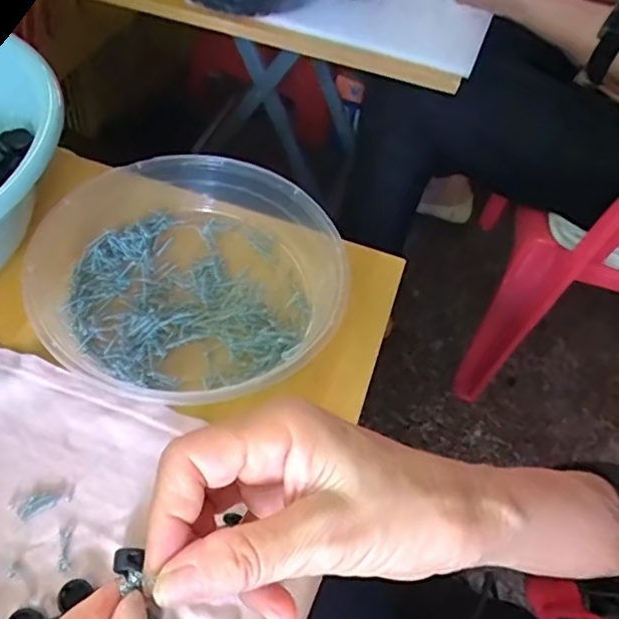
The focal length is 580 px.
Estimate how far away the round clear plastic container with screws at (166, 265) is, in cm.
39.4
